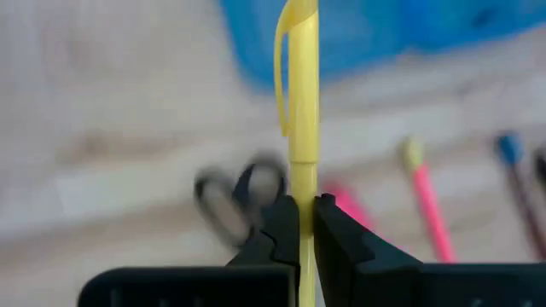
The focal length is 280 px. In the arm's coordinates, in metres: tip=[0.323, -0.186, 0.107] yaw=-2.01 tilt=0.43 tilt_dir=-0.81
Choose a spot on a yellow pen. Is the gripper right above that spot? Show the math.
Yellow pen: at (303, 102)
Going straight down, the gripper lands at: (265, 188)
Gap right in the image ≈ -0.004 m
Gap up in the image ≈ 0.037 m
Image right, in the arm's axes = (cos(yaw), sin(yaw)) = (cos(-2.01), sin(-2.01)) = (-0.425, -0.905)
Image up, in the arm's axes = (-sin(yaw), cos(yaw)) = (0.905, -0.425)
Move = gap right × image right + gap up × image up = -0.004 × (-0.425, -0.905) + 0.037 × (0.905, -0.425) = (0.035, -0.012) m
Goal = tip + move = (0.323, -0.186) + (0.035, -0.012) = (0.358, -0.198) m
Length of the move = √(0.035² + (-0.012)²) = 0.037 m
Lined up (within 0.02 m)? 0.037 ≥ 0.02, so no
